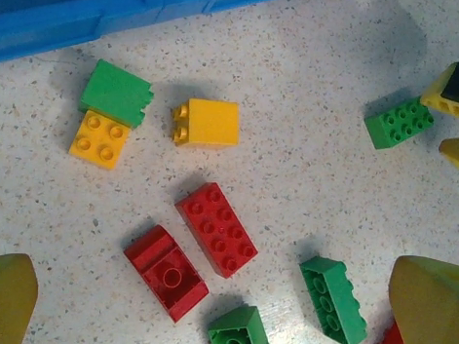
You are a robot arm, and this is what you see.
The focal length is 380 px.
Want the green lego at x=329, y=287 closer to the image centre? Push it from which side, right or left?
1) left
2) right
2)
If this image loads line by line from the bottom up, which of the green lego at x=329, y=287 or the green brick at x=391, y=128 appears on screen first?
1) the green lego
2) the green brick
1)
If the photo is cropped starting at the upper edge, would the green brick at x=391, y=128 be removed before the green lego at x=329, y=287?
1) yes
2) no
1)
To centre the green lego at x=329, y=287 in view, should the wrist camera pan right or left?
1) left
2) right
2)
Where would you grab the green brick at x=391, y=128, its left or right side, to pull it out toward the nearest side edge of the image?
1) left
2) right
2)
